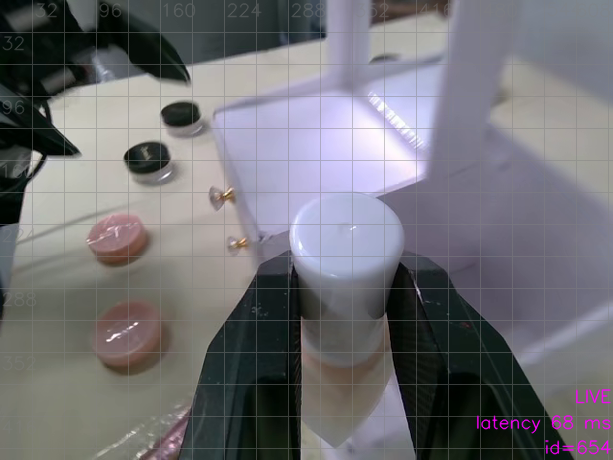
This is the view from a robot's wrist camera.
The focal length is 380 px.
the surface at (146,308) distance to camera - 31.9 centimetres
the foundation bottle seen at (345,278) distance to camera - 7.5 centimetres
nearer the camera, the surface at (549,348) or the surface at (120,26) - The surface at (549,348)
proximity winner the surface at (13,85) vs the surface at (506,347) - The surface at (506,347)
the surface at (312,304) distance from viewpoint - 8.5 centimetres
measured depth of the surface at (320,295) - 8.1 centimetres
